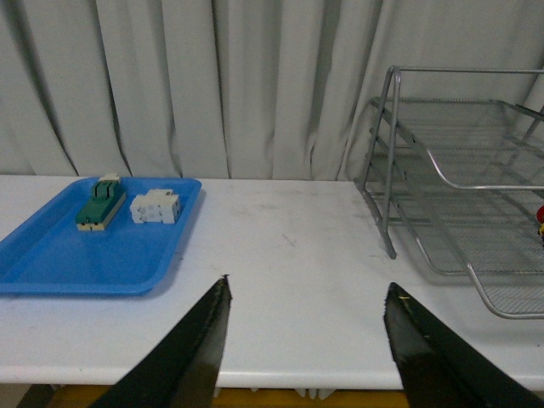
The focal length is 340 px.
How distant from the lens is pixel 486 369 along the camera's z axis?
67 mm

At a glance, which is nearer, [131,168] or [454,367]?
[454,367]

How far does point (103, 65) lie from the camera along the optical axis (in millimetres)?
620

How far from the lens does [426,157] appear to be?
0.42 metres

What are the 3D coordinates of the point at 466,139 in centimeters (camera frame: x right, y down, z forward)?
(39.9, -14.2, 68.9)

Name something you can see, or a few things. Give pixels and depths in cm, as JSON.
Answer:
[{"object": "green-and-cream switch block", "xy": [99, 209], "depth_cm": 58.6}, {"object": "white terminal block", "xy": [154, 207], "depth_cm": 58.6}]

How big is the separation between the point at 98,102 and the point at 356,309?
1.974 feet

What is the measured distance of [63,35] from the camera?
0.59m

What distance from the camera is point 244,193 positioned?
2.333 feet

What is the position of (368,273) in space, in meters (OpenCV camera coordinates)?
(0.144, 0.095, 0.502)

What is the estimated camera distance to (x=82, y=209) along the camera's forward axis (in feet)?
1.93

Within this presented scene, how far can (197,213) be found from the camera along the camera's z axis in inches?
25.19

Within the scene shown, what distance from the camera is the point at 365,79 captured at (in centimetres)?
62.3

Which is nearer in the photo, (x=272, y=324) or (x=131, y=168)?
(x=272, y=324)

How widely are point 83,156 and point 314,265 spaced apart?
21.63 inches

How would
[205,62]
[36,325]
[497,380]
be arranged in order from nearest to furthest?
1. [497,380]
2. [36,325]
3. [205,62]

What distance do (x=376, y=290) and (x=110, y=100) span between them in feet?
1.96

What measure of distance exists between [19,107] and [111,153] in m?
0.18
